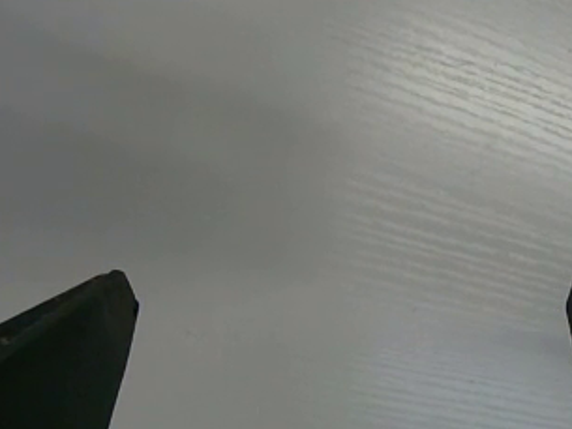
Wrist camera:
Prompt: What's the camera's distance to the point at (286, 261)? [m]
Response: 0.296m

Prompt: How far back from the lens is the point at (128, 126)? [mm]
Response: 280mm

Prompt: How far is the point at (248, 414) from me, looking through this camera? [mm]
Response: 313mm

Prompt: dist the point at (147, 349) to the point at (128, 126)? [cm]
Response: 8.9cm

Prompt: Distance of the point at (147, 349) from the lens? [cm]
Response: 30.3cm

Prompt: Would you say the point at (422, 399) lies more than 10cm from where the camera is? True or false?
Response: true

